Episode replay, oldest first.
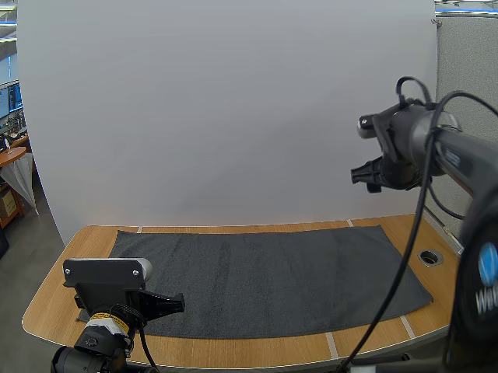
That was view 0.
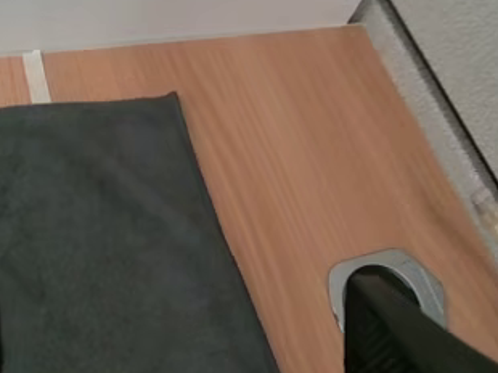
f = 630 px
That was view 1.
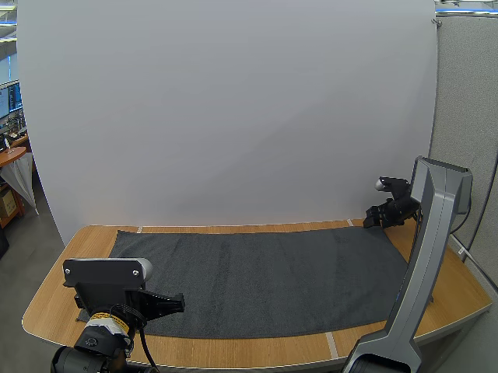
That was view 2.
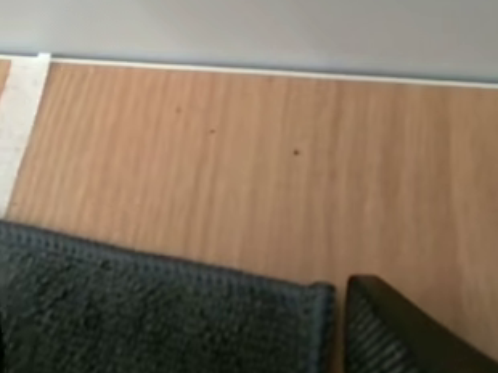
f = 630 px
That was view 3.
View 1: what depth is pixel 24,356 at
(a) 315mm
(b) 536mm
(a)

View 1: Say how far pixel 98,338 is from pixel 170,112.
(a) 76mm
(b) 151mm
(b)

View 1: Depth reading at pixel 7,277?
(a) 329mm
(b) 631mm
(a)

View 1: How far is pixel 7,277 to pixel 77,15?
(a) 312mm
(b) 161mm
(b)

